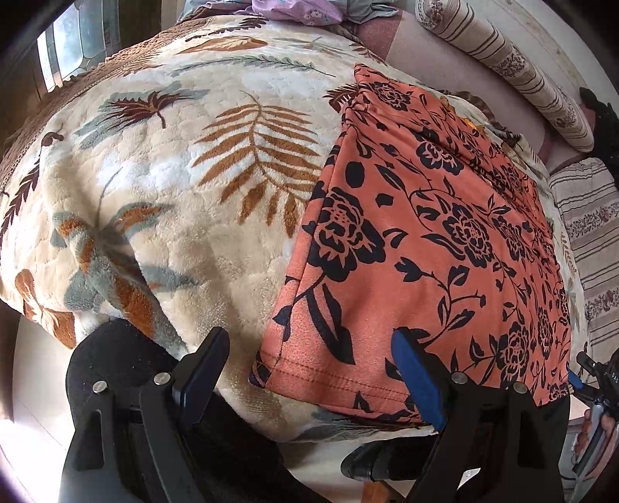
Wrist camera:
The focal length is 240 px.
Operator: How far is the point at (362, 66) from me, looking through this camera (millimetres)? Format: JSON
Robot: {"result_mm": 289}
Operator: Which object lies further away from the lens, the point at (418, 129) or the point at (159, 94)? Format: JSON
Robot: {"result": "point at (418, 129)"}
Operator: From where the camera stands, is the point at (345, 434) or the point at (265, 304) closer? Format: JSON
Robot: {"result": "point at (265, 304)"}
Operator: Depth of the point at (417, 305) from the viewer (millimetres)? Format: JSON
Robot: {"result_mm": 143}
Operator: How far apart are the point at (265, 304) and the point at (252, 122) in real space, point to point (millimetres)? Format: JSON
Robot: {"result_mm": 152}
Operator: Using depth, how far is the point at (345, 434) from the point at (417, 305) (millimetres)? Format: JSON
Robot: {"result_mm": 129}
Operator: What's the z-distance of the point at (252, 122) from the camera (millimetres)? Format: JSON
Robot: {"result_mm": 173}
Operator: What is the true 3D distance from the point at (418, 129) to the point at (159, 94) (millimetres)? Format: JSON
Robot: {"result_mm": 312}
